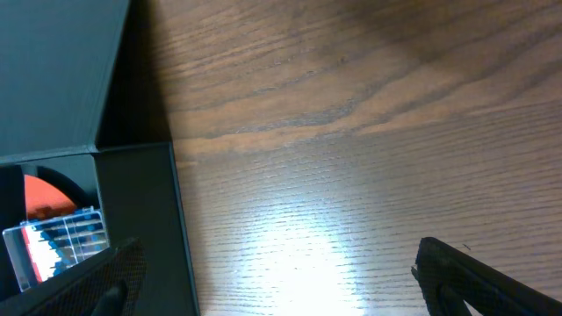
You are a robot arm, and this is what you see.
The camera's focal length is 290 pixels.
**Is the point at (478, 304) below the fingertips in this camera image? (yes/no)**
Yes.

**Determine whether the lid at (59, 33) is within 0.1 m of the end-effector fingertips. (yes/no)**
No.

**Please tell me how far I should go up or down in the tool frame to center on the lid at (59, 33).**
Up: 0.067 m.

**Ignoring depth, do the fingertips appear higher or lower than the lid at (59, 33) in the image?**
Lower.

